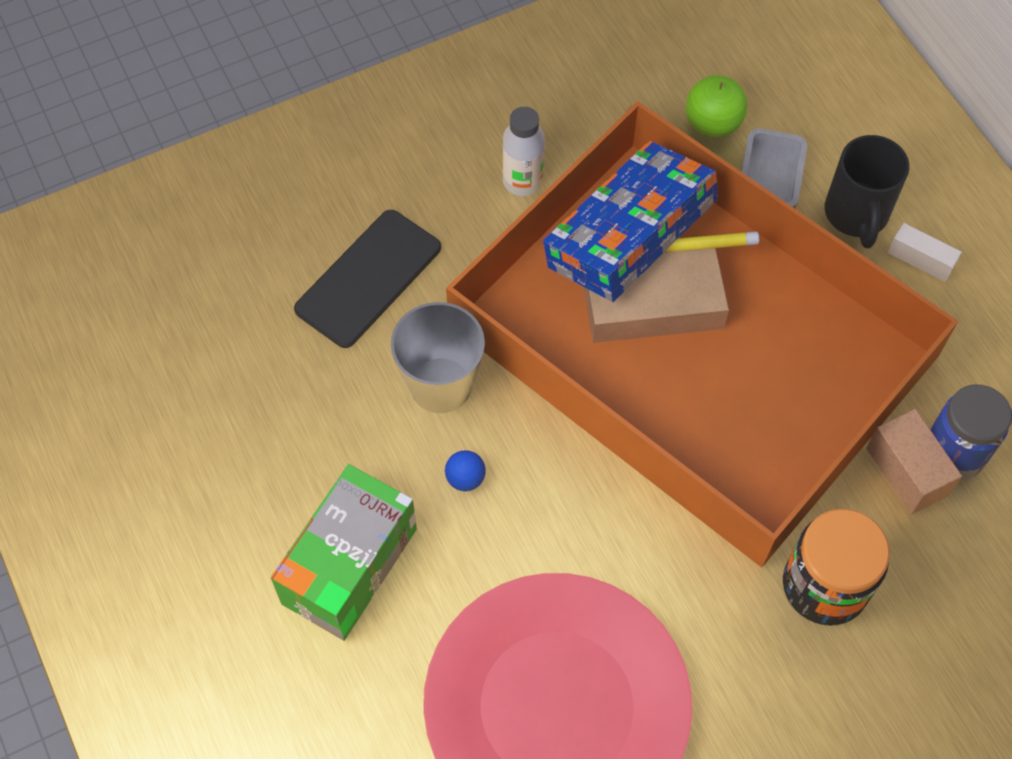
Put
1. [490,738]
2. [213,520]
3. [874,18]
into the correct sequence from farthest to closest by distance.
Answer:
[874,18]
[213,520]
[490,738]

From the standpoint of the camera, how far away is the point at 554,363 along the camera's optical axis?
5.046ft

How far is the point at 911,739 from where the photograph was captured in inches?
54.04

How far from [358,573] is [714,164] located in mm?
567

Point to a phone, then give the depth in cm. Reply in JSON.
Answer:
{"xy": [367, 278], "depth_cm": 157.6}

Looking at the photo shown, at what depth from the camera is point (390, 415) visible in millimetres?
1515

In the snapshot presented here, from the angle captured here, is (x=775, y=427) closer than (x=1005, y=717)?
No

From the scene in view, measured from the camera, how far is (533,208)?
153.6 cm

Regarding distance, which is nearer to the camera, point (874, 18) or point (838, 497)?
point (838, 497)

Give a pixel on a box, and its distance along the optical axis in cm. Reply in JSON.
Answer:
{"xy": [664, 299], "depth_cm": 152.5}

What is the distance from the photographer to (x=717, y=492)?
1.40 meters

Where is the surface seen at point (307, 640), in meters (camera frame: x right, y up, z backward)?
(-0.184, -0.242, -1.412)

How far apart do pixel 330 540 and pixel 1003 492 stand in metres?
0.65

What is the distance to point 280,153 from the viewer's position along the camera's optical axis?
1655 millimetres

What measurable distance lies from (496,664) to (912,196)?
2.230 ft

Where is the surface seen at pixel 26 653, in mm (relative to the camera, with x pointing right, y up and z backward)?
(-739, -422, -2348)

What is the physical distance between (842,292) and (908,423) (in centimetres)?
18.2

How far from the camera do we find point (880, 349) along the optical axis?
5.075 ft

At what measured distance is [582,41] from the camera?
1725 mm
